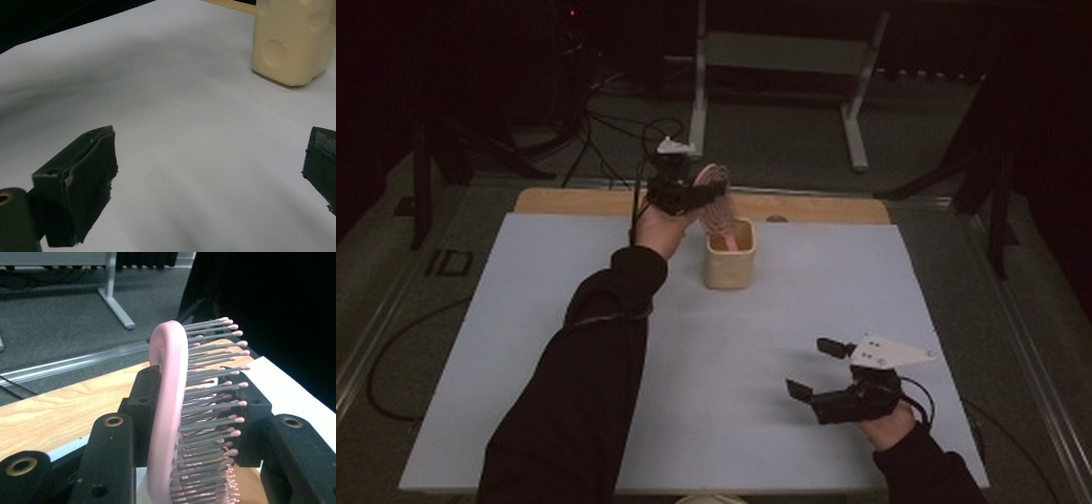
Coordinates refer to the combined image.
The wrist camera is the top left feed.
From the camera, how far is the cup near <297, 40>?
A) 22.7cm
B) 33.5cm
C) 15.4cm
A
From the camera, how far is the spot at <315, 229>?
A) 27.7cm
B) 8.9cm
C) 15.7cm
C
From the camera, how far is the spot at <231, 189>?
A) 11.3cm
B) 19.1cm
B
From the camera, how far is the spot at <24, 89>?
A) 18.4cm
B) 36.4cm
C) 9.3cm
B
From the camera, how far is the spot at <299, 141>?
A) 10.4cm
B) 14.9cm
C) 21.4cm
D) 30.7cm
C
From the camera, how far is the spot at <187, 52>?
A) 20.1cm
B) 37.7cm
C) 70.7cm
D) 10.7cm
B
